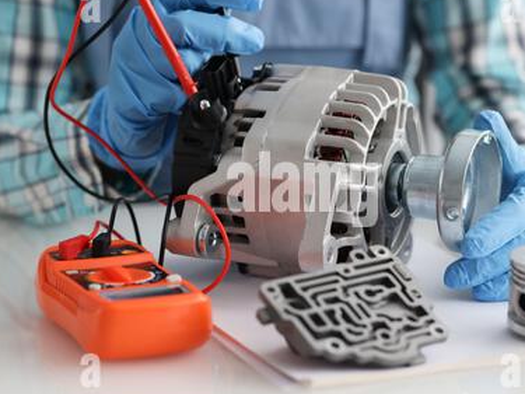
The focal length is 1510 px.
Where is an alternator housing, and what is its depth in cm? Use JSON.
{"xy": [308, 140], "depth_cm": 96.1}
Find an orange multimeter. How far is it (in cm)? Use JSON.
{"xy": [122, 303], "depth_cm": 87.8}
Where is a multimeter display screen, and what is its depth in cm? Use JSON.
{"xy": [142, 293], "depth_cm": 90.1}
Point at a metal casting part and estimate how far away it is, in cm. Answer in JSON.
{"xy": [354, 311], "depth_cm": 87.6}
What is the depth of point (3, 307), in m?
0.999
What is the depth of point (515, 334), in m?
0.927
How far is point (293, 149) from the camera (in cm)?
96.0
